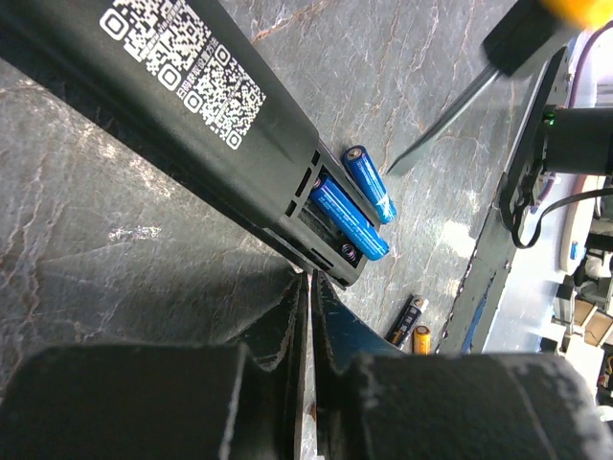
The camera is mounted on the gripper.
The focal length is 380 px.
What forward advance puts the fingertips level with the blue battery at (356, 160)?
0.038 m along the approach axis.
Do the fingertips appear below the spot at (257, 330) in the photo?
No.
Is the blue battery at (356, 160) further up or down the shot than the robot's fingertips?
In the shot, the blue battery at (356, 160) appears further up.
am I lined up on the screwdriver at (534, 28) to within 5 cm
no
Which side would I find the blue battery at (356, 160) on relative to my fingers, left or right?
For the blue battery at (356, 160), it's right.
